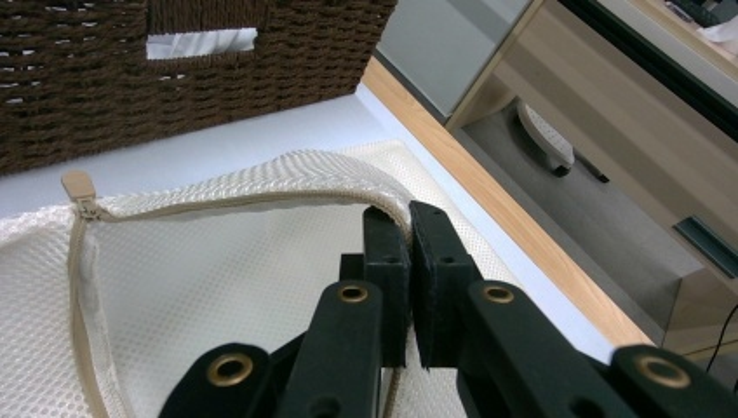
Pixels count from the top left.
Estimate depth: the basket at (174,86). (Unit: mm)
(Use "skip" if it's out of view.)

263 mm

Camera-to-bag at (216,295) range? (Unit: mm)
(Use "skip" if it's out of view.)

231 mm

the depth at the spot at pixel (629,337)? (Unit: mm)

401 mm

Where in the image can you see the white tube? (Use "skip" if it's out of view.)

skip

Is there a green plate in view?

No

